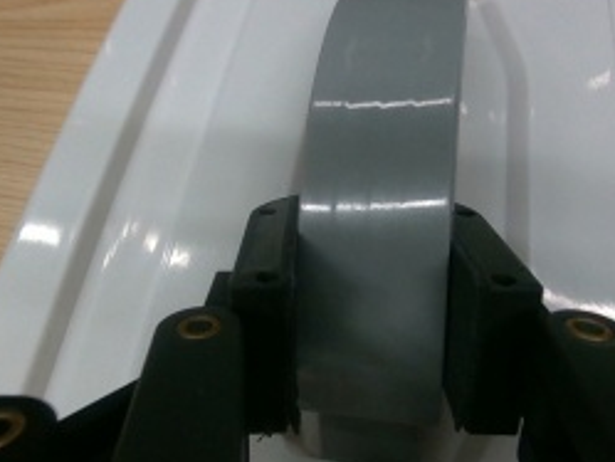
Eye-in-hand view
Quick one: the surface at (349, 408) or the surface at (184, 273), which is farther out from the camera?
the surface at (184, 273)
What's the camera's distance to the surface at (512, 381)? Roughly is fine.
approximately 8 centimeters
Which is nearer to the camera, would you say: the surface at (282, 233) or the surface at (58, 169)?
the surface at (282, 233)
distance camera the surface at (401, 159)
Roughly is fine.
approximately 8 centimeters
Straight-line distance, the surface at (401, 159) to the surface at (282, 233)? Roughly is fine.
approximately 2 centimeters
How far off is the surface at (430, 226) from the surface at (184, 273)? Roughly is fine.
approximately 7 centimeters
the depth at the surface at (430, 226)? Roughly is fine.
approximately 8 centimeters
If I drew a straight line from the surface at (58, 169) to the surface at (512, 381), how long would it be? Roughly is fine.
approximately 12 centimeters
